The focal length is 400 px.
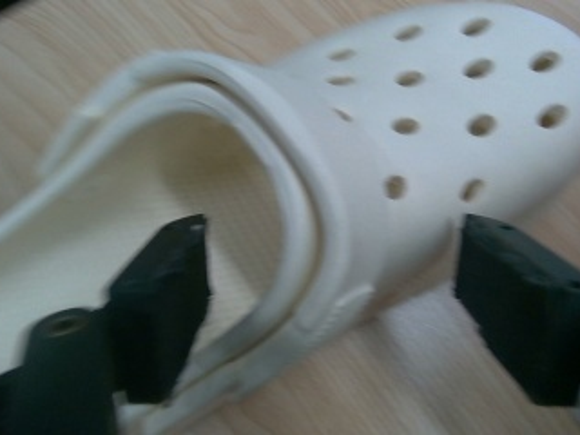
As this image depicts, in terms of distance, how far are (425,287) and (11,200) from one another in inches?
7.72

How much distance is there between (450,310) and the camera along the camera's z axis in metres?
0.157

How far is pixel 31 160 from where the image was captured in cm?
19.9

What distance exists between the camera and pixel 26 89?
8.44 inches

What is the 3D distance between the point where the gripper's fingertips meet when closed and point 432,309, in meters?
0.072

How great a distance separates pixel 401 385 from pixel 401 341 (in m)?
0.016

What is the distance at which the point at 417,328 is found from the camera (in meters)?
0.156

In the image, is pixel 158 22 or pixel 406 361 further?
pixel 158 22

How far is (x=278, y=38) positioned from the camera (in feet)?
0.690

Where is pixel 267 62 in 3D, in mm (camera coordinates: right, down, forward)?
(-12, -81, 206)

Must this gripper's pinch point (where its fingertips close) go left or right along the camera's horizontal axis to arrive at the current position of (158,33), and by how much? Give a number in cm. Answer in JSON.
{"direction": "left", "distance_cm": 8.4}

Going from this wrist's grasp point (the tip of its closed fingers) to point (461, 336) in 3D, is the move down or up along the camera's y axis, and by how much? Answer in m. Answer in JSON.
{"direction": "down", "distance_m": 0.041}

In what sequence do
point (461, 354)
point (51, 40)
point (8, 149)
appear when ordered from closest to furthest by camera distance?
point (461, 354), point (8, 149), point (51, 40)

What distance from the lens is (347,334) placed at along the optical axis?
15.9cm

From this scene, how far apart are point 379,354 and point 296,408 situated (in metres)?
0.038

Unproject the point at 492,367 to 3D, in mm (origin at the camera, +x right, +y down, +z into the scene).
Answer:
(78, 58, 149)

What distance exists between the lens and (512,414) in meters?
0.143

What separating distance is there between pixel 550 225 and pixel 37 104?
0.844 ft

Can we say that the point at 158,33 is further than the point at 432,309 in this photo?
Yes

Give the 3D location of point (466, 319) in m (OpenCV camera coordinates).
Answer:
(0.071, 0.041, 0.156)

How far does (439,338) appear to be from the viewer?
154 millimetres

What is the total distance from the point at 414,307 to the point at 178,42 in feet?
0.596

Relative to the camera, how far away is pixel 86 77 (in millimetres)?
214

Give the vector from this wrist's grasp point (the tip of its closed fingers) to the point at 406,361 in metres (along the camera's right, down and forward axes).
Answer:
(0.034, 0.050, 0.040)

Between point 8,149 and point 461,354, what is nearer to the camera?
point 461,354

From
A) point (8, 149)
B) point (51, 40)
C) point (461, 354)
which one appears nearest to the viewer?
point (461, 354)
